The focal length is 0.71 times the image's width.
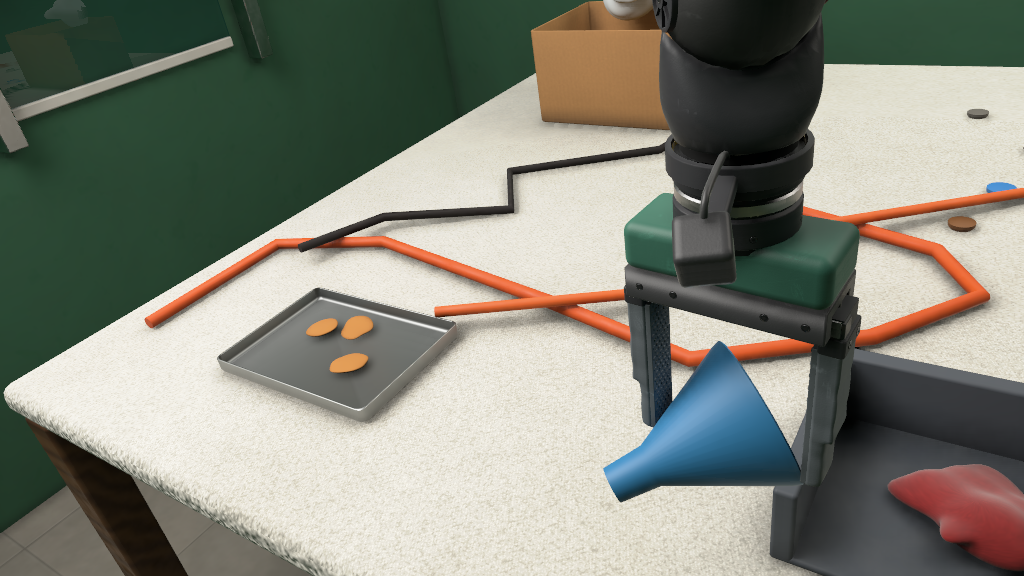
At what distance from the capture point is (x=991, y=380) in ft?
2.216

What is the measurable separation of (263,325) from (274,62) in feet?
5.063

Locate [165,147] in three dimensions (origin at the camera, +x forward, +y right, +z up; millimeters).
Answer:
(2090, -989, 401)

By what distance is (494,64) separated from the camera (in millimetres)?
2948

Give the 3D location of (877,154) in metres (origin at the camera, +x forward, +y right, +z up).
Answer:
(1.319, 0.658, 0.240)

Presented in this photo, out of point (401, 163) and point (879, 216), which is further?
point (401, 163)

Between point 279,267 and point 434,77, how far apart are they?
75.60 inches

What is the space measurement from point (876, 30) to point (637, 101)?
1060mm

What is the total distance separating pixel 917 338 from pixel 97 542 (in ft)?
6.166

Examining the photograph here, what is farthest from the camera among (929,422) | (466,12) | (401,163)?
(466,12)

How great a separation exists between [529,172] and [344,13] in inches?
56.43

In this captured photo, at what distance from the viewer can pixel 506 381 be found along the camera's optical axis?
2.997ft

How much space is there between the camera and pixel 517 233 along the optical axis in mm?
1256

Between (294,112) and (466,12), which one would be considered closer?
(294,112)

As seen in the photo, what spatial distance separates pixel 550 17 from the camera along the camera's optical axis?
2.707m

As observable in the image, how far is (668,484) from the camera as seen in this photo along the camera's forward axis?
0.459 meters

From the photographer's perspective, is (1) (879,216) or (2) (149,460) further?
(1) (879,216)

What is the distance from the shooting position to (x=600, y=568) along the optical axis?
26.10 inches

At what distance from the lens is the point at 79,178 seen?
190.9 cm

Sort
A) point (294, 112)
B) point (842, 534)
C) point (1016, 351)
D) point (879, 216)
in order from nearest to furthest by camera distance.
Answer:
point (842, 534), point (1016, 351), point (879, 216), point (294, 112)

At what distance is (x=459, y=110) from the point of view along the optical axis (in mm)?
3167

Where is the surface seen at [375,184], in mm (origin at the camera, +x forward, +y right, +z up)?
(1543, -288, 218)

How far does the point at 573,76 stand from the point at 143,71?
1199 mm
